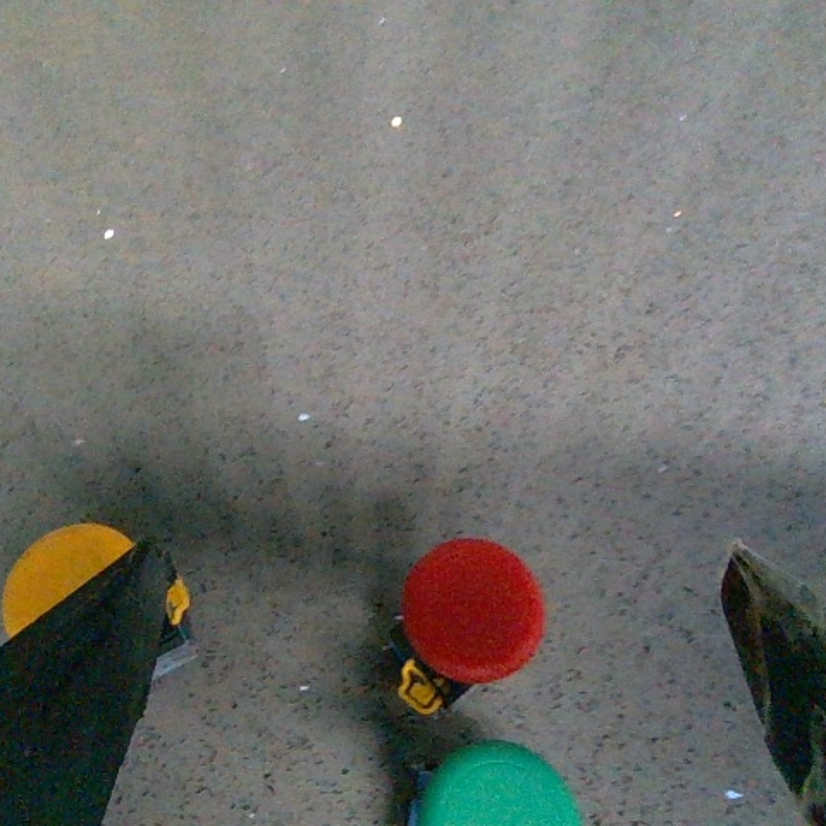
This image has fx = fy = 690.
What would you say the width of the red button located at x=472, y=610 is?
3.6 centimeters.
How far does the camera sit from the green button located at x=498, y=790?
15.0 centimeters.
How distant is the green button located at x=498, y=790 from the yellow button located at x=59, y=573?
12.3 centimeters.
